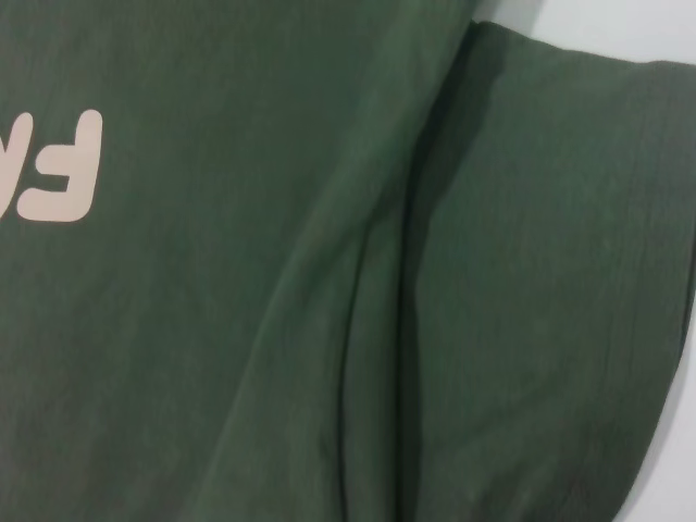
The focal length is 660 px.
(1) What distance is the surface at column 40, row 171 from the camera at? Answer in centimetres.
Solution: 28.1 centimetres.
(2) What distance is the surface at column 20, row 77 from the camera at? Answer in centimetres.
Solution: 29.7 centimetres.
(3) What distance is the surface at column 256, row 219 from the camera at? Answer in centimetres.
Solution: 24.7 centimetres.
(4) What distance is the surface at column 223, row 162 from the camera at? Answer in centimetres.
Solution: 25.8 centimetres.
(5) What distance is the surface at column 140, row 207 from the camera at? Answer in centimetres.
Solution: 26.3 centimetres.
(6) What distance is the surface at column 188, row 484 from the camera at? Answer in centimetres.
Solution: 22.7 centimetres.
